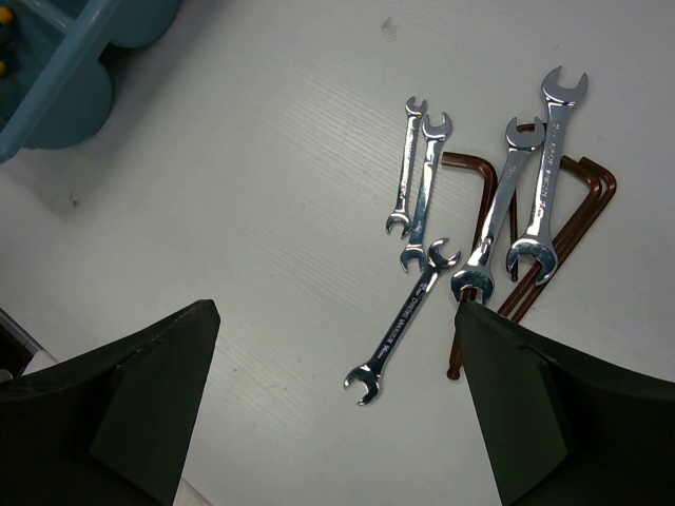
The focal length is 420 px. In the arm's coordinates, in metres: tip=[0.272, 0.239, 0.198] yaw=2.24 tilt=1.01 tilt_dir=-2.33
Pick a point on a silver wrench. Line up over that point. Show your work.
Silver wrench: pixel (369, 373)
Where the gripper would land: (391, 310)
Offset right in the image ≈ -0.018 m
Offset up in the image ≈ -0.051 m
Image right, in the arm's axes = (cos(yaw), sin(yaw)) = (cos(2.24), sin(2.24)) = (-0.620, 0.784)
Image up, in the arm's axes = (-sin(yaw), cos(yaw)) = (-0.784, -0.620)
Move = offset right × image right + offset up × image up = -0.018 × (-0.620, 0.784) + (-0.051) × (-0.784, -0.620) = (0.051, 0.018) m
Target = tip + move = (0.272, 0.239) + (0.051, 0.018) = (0.323, 0.257) m
Distance to move = √(0.051² + 0.018²) = 0.054 m
Lined up already (within 0.02 m)? 0.054 ≥ 0.02, so no
